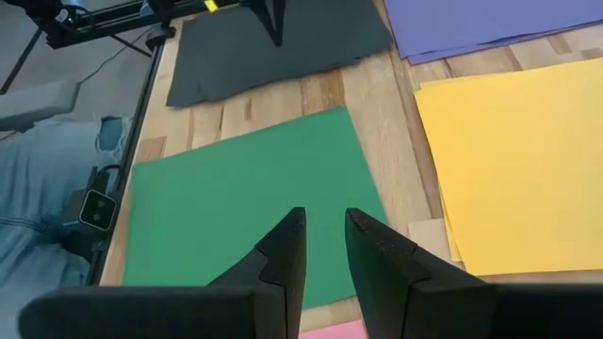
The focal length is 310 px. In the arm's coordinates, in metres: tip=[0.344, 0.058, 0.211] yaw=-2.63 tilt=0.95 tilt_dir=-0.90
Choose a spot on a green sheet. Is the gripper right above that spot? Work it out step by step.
Green sheet: pixel (237, 202)
Where the gripper would land: (362, 312)
Offset right in the image ≈ -0.138 m
Offset up in the image ≈ 0.128 m
Image right, in the arm's axes = (cos(yaw), sin(yaw)) = (cos(-2.63), sin(-2.63)) = (-0.872, -0.490)
Image up, in the arm's axes = (-sin(yaw), cos(yaw)) = (0.490, -0.872)
Move = offset right × image right + offset up × image up = -0.138 × (-0.872, -0.490) + 0.128 × (0.490, -0.872) = (0.183, -0.044) m
New position = tip + move = (0.344, 0.058) + (0.183, -0.044) = (0.527, 0.014) m
Length of the move = √(0.183² + (-0.044)²) = 0.188 m
Lined up (within 0.02 m)? 0.188 ≥ 0.02, so no
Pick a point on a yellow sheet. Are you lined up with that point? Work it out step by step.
Yellow sheet: pixel (518, 160)
Where the gripper would land: (362, 312)
Offset right in the image ≈ 0.179 m
Offset up in the image ≈ 0.141 m
Image right, in the arm's axes = (cos(yaw), sin(yaw)) = (cos(-2.63), sin(-2.63)) = (-0.872, -0.490)
Image up, in the arm's axes = (-sin(yaw), cos(yaw)) = (0.490, -0.872)
Move = offset right × image right + offset up × image up = 0.179 × (-0.872, -0.490) + 0.141 × (0.490, -0.872) = (-0.087, -0.211) m
New position = tip + move = (0.344, 0.058) + (-0.087, -0.211) = (0.257, -0.153) m
Length of the move = √((-0.087)² + (-0.211)²) = 0.228 m
Lined up (within 0.02 m)? 0.228 ≥ 0.02, so no
